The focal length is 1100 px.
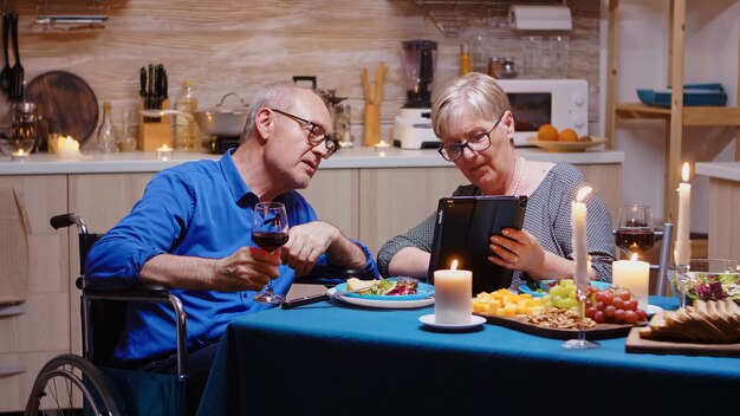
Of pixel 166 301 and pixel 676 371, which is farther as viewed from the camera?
pixel 166 301

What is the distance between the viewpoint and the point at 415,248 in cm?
285

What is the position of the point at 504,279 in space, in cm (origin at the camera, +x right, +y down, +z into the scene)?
(30, 16, 247)

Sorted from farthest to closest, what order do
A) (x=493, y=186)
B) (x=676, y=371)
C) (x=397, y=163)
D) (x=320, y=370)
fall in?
(x=397, y=163) → (x=493, y=186) → (x=320, y=370) → (x=676, y=371)

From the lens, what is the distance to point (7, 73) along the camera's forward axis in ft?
15.5

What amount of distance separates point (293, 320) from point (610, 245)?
98 centimetres

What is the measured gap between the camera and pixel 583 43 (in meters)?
5.17

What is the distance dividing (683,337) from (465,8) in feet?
11.2

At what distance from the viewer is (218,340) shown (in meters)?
2.66

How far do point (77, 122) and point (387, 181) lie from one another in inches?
55.1

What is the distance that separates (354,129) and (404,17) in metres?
0.56

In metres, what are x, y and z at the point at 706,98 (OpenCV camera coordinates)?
(1.46, -0.48, 4.80)

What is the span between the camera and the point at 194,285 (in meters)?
2.42

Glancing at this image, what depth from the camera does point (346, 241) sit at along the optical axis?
2.77m

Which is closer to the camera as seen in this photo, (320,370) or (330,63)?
(320,370)

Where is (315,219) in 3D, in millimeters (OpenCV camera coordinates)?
(-150, 31, 3008)

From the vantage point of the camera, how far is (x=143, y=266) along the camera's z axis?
2.44m

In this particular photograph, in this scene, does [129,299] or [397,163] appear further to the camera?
[397,163]

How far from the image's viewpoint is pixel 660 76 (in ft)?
17.1

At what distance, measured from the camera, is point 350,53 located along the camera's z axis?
500 centimetres

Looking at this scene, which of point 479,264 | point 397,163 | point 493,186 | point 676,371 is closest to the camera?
point 676,371

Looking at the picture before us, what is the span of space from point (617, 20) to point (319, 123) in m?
2.70

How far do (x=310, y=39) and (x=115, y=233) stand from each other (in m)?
2.63
